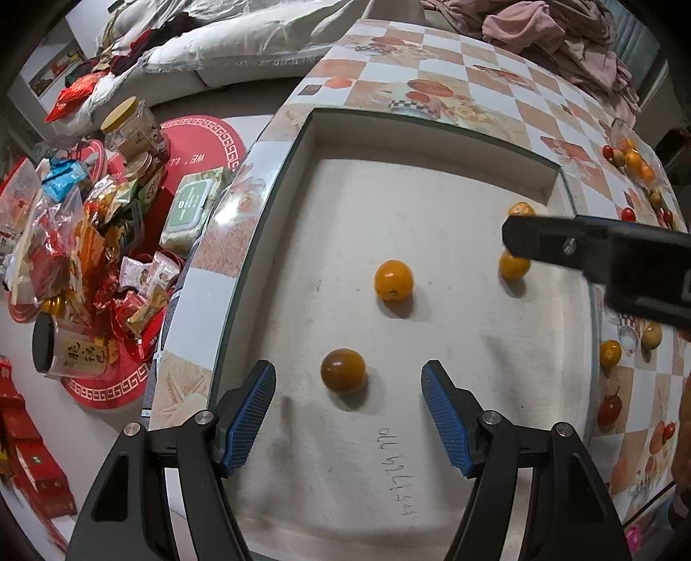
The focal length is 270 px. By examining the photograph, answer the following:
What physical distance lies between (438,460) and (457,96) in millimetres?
340

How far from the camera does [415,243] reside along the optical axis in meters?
0.164

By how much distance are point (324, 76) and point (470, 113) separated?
172 millimetres

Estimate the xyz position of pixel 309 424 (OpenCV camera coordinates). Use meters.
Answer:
(-0.021, 0.071, 0.132)

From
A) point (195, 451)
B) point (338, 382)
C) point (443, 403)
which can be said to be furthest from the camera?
point (338, 382)

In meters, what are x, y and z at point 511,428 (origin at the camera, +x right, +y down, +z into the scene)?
(0.052, 0.042, 0.065)

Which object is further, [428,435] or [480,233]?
[480,233]

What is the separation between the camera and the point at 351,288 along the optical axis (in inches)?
6.12

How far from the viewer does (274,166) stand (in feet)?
0.633

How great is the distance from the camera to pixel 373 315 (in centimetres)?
15.0

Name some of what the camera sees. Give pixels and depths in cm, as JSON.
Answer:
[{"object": "darker fruit", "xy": [343, 370], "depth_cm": 12.2}, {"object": "shallow grey tray", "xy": [432, 143], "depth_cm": 17.7}, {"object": "brighter orange fruit", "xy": [393, 279], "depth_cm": 13.7}]

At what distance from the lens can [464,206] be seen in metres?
0.173

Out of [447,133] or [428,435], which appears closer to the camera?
[428,435]

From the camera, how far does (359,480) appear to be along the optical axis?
0.121 meters

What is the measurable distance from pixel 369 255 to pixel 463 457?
124mm

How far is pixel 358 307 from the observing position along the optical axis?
0.152 m

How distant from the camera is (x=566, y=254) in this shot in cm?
7.3

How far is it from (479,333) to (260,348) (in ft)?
0.425
